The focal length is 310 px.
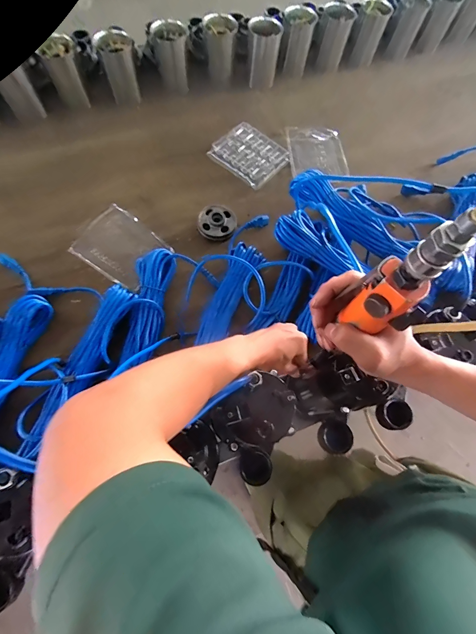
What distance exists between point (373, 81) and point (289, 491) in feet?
3.848

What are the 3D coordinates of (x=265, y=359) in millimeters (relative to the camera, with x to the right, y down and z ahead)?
(38, 59, 421)

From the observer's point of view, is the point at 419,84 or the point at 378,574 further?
the point at 419,84

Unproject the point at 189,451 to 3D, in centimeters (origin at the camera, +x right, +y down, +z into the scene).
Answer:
(-8.0, 22.3, 50.7)

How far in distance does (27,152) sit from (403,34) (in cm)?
122.4

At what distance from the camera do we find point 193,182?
758 mm

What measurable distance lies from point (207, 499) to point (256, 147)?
84.2 cm

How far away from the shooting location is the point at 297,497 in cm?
52.3

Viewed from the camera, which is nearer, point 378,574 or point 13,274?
point 378,574

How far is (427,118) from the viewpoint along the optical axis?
2.939 feet

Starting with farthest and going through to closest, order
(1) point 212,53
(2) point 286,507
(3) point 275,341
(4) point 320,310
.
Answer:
(1) point 212,53
(2) point 286,507
(3) point 275,341
(4) point 320,310

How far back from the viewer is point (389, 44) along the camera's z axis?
3.428 ft

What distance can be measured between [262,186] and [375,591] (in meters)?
0.775

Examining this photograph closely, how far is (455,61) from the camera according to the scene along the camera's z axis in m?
1.114

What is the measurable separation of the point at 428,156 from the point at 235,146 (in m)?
0.571

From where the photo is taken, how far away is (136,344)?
1.854 ft

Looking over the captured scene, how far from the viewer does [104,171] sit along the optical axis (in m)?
0.771

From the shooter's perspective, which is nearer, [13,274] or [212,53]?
[13,274]

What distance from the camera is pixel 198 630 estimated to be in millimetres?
98

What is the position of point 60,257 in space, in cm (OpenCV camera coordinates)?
(-39.9, -13.5, 68.9)

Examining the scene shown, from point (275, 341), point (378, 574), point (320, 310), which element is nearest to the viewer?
point (378, 574)

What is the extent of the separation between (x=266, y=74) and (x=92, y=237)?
71.4 cm

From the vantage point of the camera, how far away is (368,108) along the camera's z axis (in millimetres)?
951
